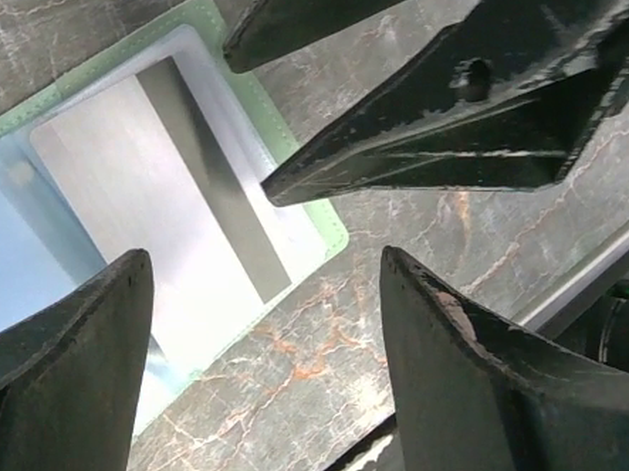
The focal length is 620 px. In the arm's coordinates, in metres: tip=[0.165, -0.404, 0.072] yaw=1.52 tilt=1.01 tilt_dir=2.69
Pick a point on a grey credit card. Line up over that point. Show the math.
Grey credit card: pixel (151, 180)
Spot straight below the gripper: (183, 250)
Offset right in the image ≈ -0.011 m
Offset up in the image ≈ 0.021 m
Image right, in the arm's axes = (cos(yaw), sin(yaw)) = (cos(1.52), sin(1.52)) = (0.051, 0.999)
Image up, in the arm's axes = (-sin(yaw), cos(yaw)) = (-0.999, 0.051)
Move = offset right * image right + offset up * image up = -0.011 * (0.051, 0.999) + 0.021 * (-0.999, 0.051) = (-0.022, -0.010) m
New position = tip + move = (0.165, -0.404) + (-0.022, -0.010) = (0.143, -0.414) m
Distance to move = sqrt((-0.022)^2 + (-0.010)^2) = 0.024 m
Lined up before moving (within 0.02 m)? 0.024 >= 0.02, so no
